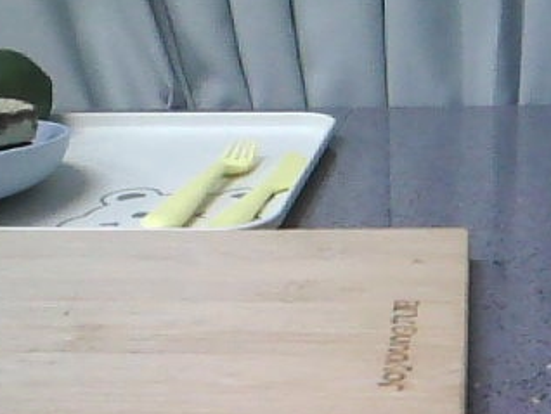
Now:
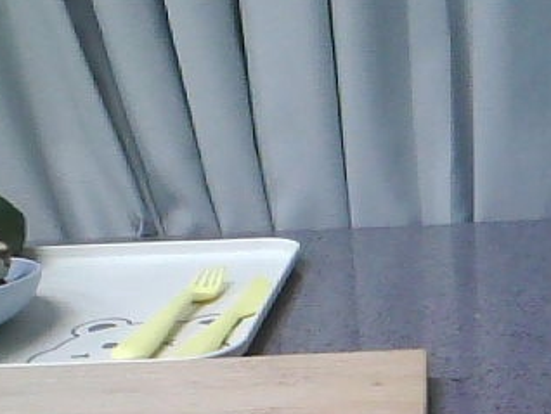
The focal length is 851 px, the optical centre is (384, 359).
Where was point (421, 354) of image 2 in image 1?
[463, 233]
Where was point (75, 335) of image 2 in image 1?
[104, 203]
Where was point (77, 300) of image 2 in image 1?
[105, 168]
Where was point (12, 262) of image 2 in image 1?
[40, 125]
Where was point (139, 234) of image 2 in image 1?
[168, 106]
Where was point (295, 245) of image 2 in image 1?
[330, 121]
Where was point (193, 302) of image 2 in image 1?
[224, 175]
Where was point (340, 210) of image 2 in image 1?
[377, 87]
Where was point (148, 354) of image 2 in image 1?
[178, 224]
